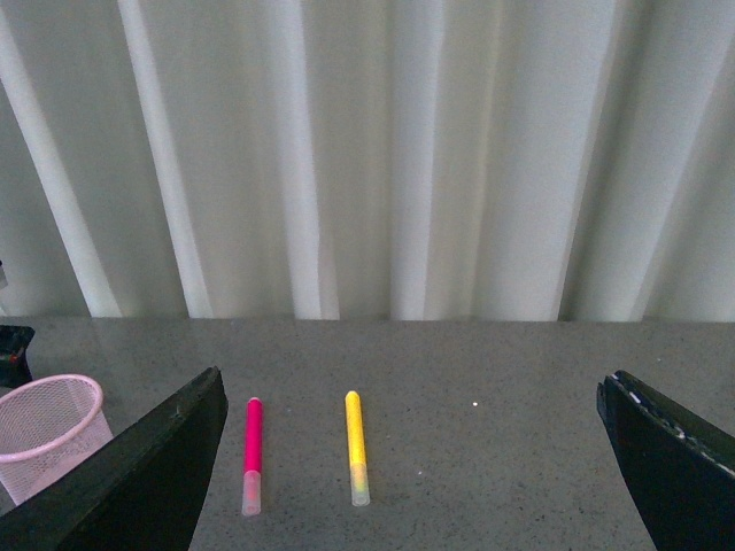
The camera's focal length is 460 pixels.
Question: depth of the spot at <79, 172>
(Unit: mm)
Answer: I'd estimate 556 millimetres.

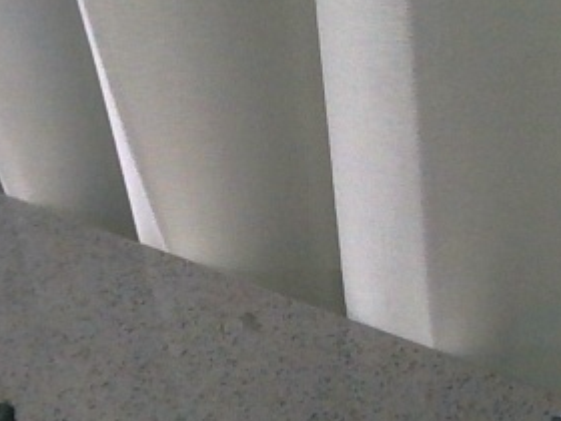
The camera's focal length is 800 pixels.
Question: depth of the curtain seen at <365, 23>
(Unit: mm)
Answer: I'd estimate 294 millimetres.

